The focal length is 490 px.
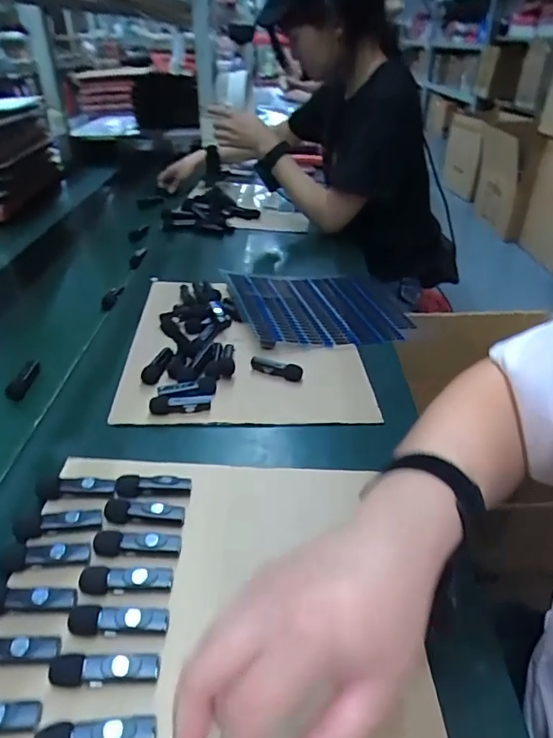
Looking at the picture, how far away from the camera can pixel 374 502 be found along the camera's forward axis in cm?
30.0

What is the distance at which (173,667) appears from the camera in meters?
0.309

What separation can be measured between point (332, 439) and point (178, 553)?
0.199 metres

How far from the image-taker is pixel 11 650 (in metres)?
0.307

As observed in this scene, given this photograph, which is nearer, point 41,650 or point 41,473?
point 41,650

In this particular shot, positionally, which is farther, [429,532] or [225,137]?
[225,137]

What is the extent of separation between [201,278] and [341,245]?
1.130 ft

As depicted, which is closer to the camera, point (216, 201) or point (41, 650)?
point (41, 650)

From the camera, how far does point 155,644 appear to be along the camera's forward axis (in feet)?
1.072

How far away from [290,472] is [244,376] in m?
0.176

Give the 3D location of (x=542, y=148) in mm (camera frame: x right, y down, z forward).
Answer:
(1259, -1040, 2309)

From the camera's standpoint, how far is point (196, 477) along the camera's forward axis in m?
0.436

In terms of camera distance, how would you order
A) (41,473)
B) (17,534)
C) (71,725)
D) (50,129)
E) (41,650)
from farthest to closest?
(50,129)
(41,473)
(17,534)
(41,650)
(71,725)

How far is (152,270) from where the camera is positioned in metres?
0.811

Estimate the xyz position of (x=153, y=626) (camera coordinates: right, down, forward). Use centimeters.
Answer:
(-8.3, 17.5, 33.2)

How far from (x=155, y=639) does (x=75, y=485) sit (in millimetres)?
153

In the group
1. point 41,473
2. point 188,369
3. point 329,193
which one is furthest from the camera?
point 329,193

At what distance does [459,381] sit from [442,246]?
0.823 meters

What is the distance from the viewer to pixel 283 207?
3.732 feet

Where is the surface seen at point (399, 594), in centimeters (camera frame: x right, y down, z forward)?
(6.7, 12.2, 26.4)

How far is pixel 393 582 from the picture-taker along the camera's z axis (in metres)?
0.269

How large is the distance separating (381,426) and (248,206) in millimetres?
771

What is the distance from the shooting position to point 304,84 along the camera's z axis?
2.503m
